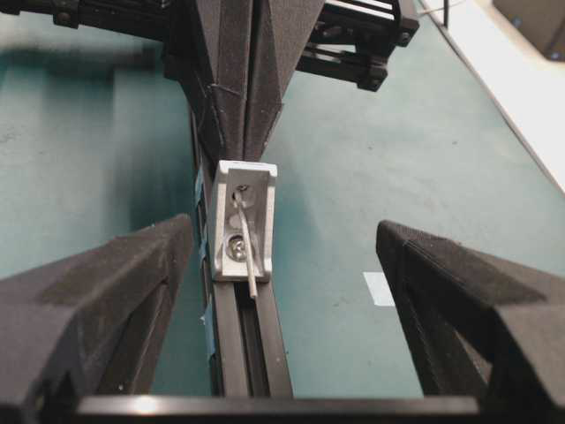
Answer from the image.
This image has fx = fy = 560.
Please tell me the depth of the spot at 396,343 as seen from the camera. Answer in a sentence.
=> I'd estimate 22.1 cm.
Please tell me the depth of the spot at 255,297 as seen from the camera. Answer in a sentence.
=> I'd estimate 17.4 cm.
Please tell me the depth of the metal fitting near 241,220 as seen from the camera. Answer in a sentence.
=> I'd estimate 18.7 cm.
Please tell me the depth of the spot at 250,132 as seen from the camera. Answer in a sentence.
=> I'd estimate 18.7 cm.
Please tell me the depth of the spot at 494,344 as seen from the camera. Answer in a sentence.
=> I'd estimate 9.1 cm.
